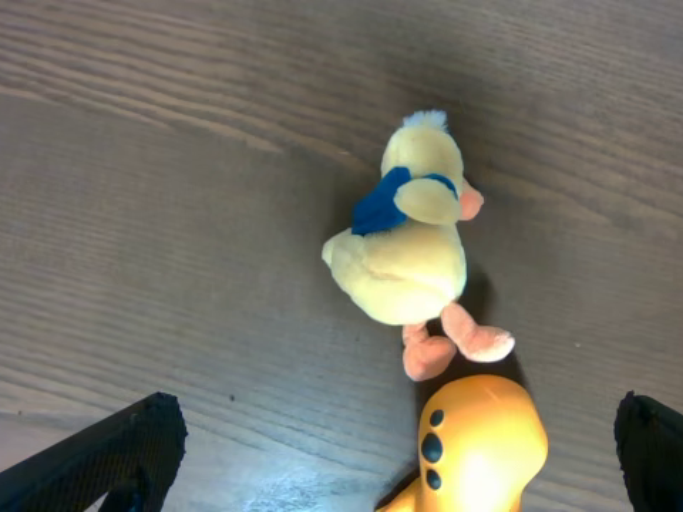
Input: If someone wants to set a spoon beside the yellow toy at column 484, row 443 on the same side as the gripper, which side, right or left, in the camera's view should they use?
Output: Left
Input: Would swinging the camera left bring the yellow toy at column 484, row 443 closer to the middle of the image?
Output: No
